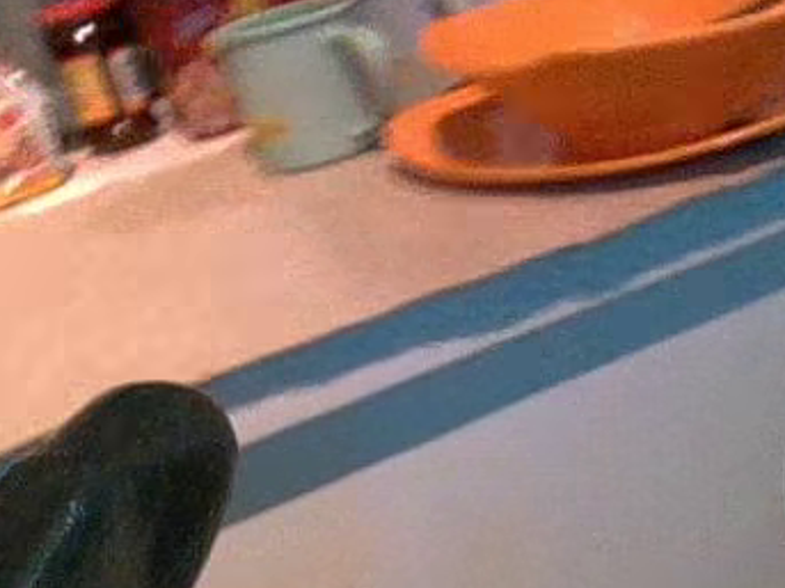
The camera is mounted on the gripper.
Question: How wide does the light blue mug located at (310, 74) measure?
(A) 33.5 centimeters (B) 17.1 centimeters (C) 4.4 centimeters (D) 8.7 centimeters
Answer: (D)

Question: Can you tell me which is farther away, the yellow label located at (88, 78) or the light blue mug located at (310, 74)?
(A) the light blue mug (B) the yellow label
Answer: (B)

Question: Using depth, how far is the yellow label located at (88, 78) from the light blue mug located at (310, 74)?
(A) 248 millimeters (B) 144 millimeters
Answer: (A)

